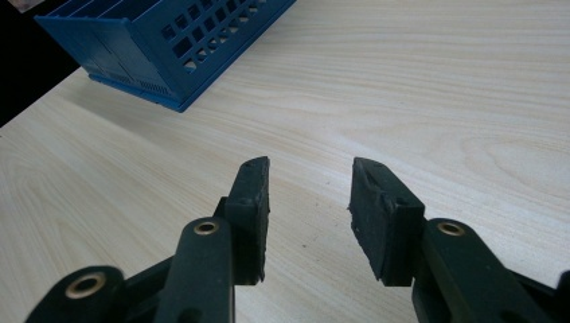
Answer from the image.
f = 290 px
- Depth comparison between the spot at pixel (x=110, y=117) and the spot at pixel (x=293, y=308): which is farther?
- The spot at pixel (x=110, y=117) is further away.
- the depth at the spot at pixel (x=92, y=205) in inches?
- I'd say 9.8 inches.
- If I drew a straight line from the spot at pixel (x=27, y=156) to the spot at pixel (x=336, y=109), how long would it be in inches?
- About 14.3 inches, straight-line.
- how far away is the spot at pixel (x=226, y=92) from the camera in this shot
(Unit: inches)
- Depth: 11.5 inches.
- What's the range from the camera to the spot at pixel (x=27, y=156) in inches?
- Estimated at 13.5 inches.
